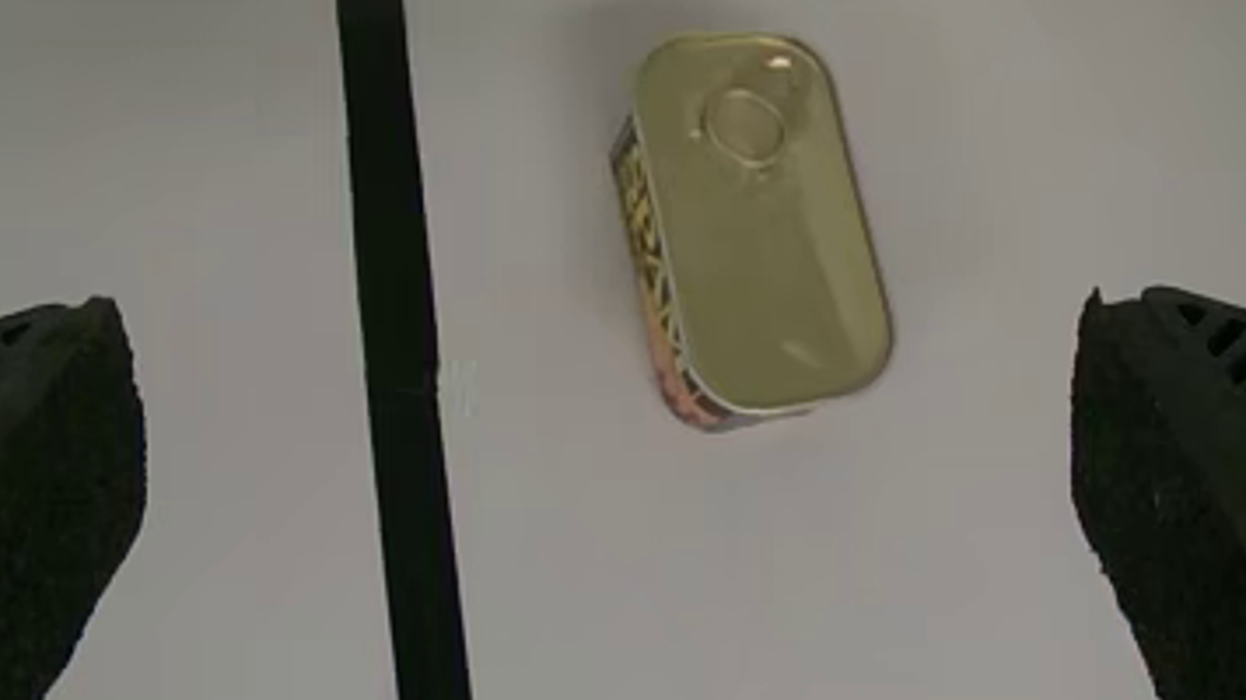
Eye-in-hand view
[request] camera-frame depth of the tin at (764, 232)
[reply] 35.3 centimetres
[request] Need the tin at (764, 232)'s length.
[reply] 10.2 centimetres
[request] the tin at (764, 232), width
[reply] 6.1 centimetres
